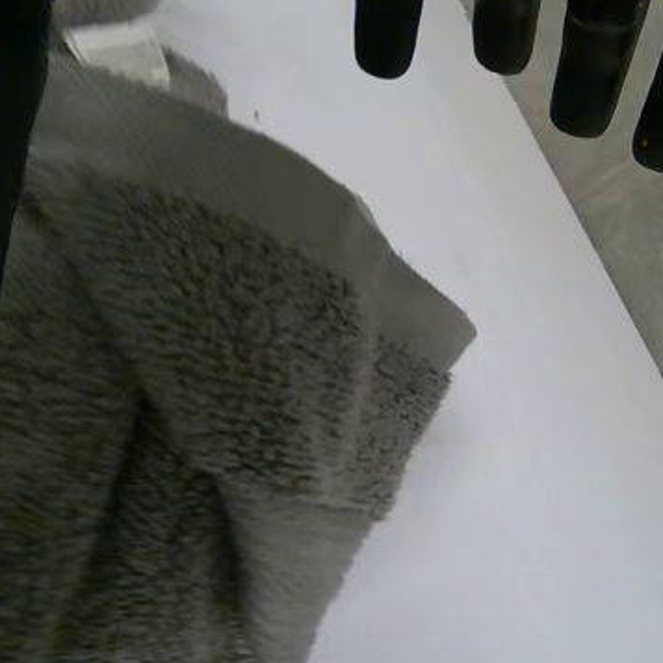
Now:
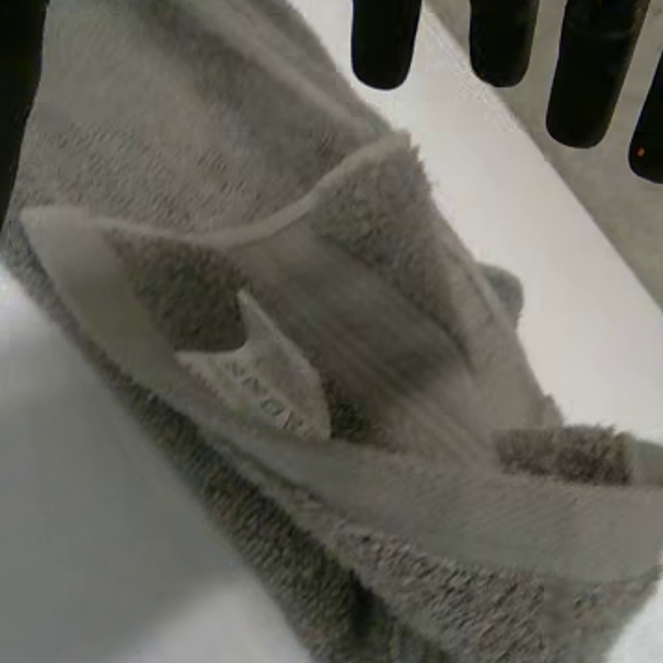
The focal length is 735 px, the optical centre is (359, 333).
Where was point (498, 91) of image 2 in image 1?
[598, 249]
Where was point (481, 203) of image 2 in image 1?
[542, 359]
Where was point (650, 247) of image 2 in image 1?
out of view
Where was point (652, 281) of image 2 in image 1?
out of view
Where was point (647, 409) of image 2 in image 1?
out of view
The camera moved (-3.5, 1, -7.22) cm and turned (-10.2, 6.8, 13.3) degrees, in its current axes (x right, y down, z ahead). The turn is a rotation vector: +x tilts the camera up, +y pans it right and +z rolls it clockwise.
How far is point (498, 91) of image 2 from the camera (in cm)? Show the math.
Same point in image 1: (598, 249)
Lens distortion: small
Without the rotation = (598, 249) rotated by (10.2, -6.8, -13.3) degrees = (472, 73)
Shift in x = 472 − 498 = -26 px
Pixels from centre = 472 − 359 = 113 px
Depth = (focal length × move right − pixels from centre × move ahead) ÷ shift = (735 × (-3.5) − 113 × (-7.22)) ÷ (-26) = (-2572.5 − (-815.86)) ÷ (-26) = -1756.64 ÷ (-26) = 67.6 cm
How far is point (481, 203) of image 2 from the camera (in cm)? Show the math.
Same point in image 1: (542, 359)
Lens distortion: small
Without the rotation = (542, 359) rotated by (10.2, -6.8, -13.3) degrees = (440, 197)
Shift in x = 440 − 481 = -41 px
Pixels from centre = 440 − 359 = 81 px
Depth = (focal length × move right − pixels from centre × move ahead) ÷ shift = (735 × (-3.5) − 81 × (-7.22)) ÷ (-41) = (-2572.5 − (-584.82)) ÷ (-41) = -1987.68 ÷ (-41) = 48.5 cm
